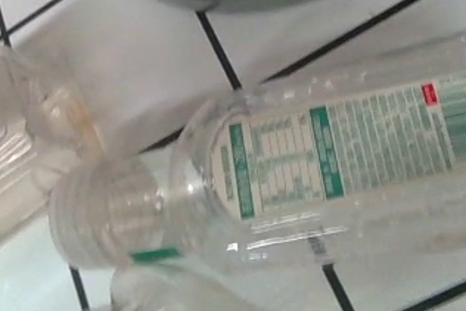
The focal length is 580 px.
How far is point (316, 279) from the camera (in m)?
0.212
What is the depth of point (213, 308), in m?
0.221
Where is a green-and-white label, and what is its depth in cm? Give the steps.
Location: (286, 159)
Edges: (337, 102), (357, 191)
Span in the image = √((357 − 337)² + (191 − 102)²) = 91 px
True span ≈ 2.5 cm
Depth = focal length × true span ÷ span in the image = 580 × 2.5 ÷ 91 = 15.9 cm
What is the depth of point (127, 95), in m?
0.269
